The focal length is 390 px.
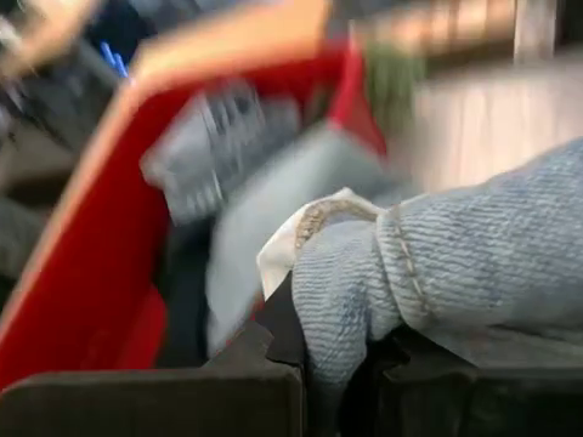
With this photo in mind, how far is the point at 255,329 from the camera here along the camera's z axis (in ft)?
0.232

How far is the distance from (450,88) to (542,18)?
0.152 meters

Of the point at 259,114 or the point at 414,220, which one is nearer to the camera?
the point at 414,220

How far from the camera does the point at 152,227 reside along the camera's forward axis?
70.0 centimetres

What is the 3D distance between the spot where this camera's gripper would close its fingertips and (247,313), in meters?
0.343

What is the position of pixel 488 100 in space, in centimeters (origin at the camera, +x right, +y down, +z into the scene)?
(29.9, -18.0, 60.6)

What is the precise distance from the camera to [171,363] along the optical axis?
0.516 meters

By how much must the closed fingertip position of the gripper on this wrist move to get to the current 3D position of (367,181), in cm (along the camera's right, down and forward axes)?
(7.6, -6.0, 32.2)

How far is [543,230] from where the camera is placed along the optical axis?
2.73 inches

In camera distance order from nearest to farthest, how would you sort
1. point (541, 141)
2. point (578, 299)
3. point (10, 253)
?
point (578, 299) < point (541, 141) < point (10, 253)

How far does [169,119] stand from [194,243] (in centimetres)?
25.1

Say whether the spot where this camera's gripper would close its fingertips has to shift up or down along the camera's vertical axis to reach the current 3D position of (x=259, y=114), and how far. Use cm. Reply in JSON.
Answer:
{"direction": "up", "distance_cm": 17.0}

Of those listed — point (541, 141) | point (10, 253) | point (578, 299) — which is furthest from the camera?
point (10, 253)

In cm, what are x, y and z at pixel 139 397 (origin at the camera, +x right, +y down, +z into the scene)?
(-1.4, 1.6, 3.5)

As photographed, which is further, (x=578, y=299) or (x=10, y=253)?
(x=10, y=253)

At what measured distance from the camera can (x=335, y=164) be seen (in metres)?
0.413

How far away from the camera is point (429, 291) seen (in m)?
0.070

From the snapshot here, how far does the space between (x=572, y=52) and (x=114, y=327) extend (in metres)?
0.827

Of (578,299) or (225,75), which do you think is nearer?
(578,299)

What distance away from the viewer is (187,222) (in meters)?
0.544

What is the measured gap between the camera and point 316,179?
15.91 inches

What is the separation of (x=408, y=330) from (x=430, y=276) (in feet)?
0.035

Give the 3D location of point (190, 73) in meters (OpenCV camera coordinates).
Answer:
(-0.159, -0.227, 0.610)

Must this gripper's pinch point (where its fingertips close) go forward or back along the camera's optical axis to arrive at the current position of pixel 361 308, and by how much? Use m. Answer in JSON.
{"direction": "back", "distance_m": 0.037}

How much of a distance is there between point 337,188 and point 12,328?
0.488 m

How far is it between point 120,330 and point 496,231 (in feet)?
2.342

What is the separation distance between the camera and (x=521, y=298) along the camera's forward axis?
0.222 ft
